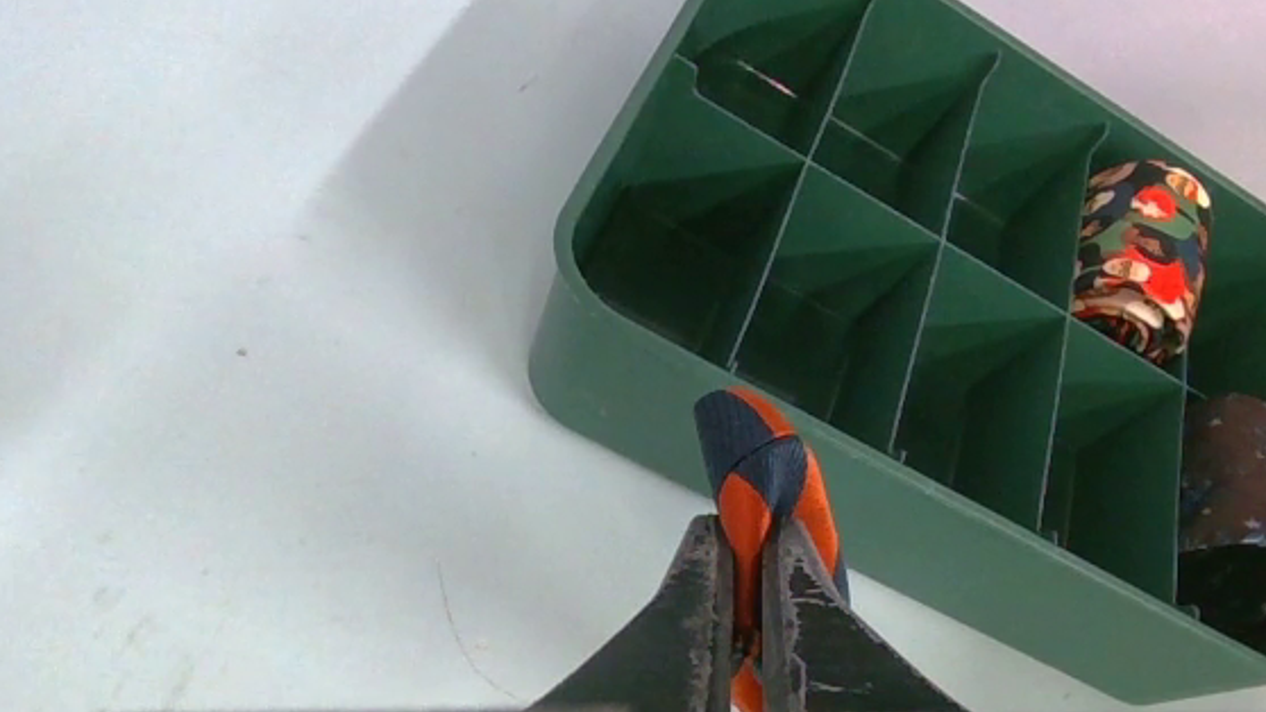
Operator: Hey, can you tell me if the fabric @ column 1146, row 200 is narrower than 4 centimeters?
[A] No [B] Yes
Robot: [A]
Operator: Which way, left or right, should the green divider tray @ column 824, row 207 be dragged across the image to reach the fabric @ column 1146, row 200?
[A] left [B] right
Robot: [B]
